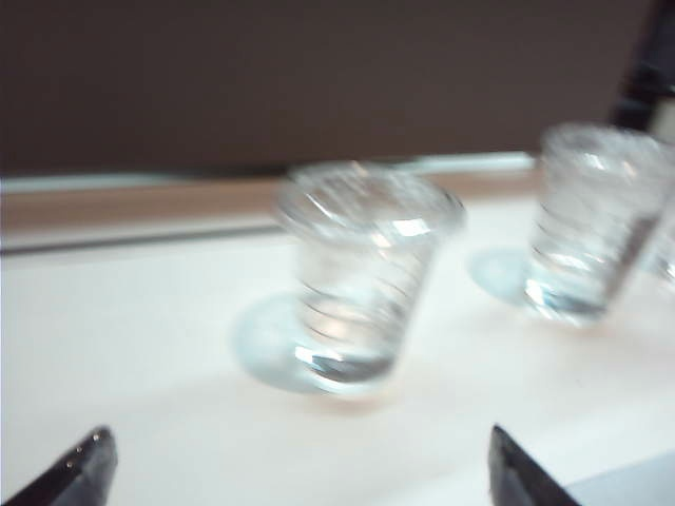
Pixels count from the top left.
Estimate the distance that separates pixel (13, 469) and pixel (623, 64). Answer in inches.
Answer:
31.0 inches
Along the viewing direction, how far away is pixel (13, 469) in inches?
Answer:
8.6 inches
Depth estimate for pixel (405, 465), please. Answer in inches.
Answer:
9.3 inches
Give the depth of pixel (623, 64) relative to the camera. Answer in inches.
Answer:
26.3 inches
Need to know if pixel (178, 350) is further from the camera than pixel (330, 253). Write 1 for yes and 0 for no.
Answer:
1
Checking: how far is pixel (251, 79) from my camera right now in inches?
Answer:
20.6 inches
